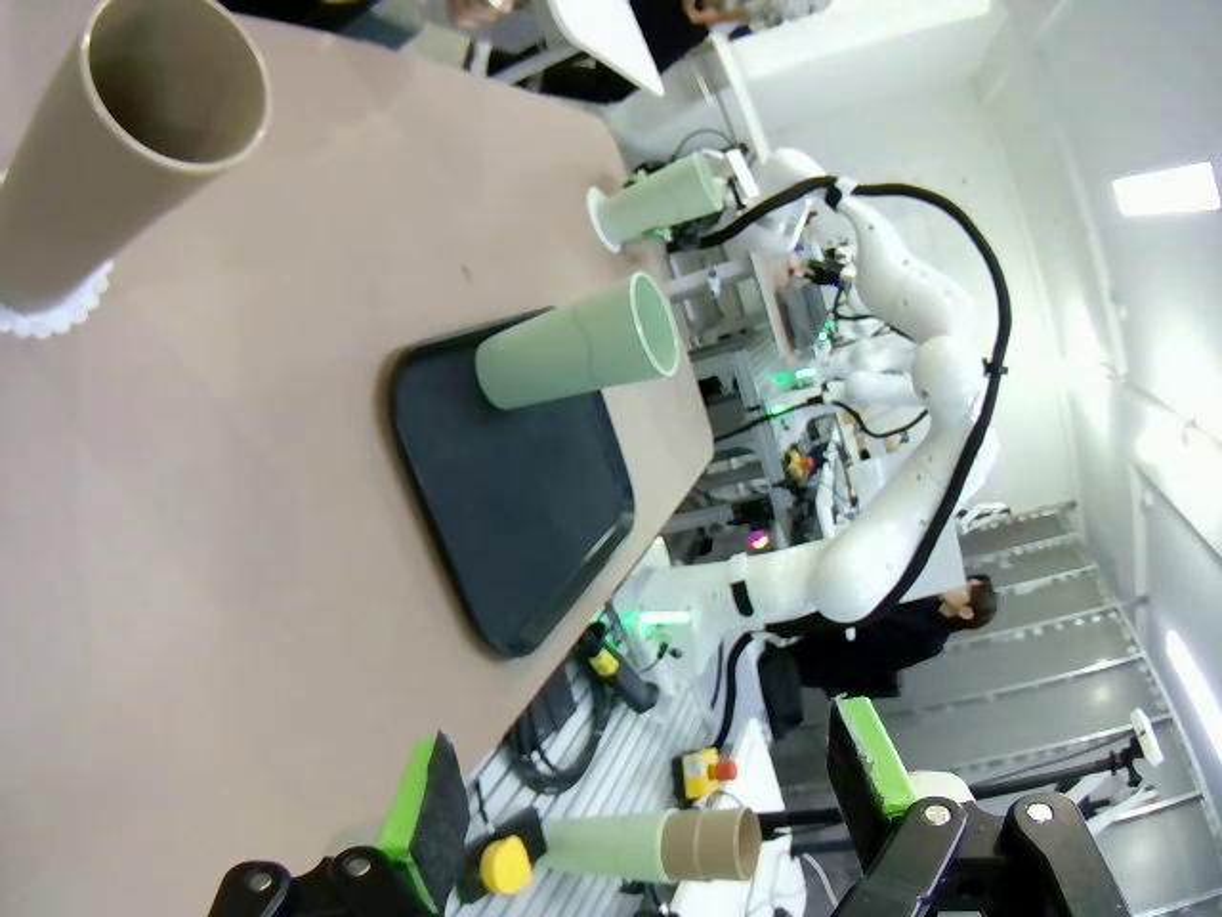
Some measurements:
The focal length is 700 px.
Question: The mint cup at 613,339: how wide?
Answer: Roughly 7.3 centimetres.

Question: In this picture, how far from the camera is the tan cup at 155,106?
Answer: Roughly 22.2 centimetres.

Question: How long is the mint cup at 613,339 in actual size?
Answer: Roughly 17.3 centimetres.

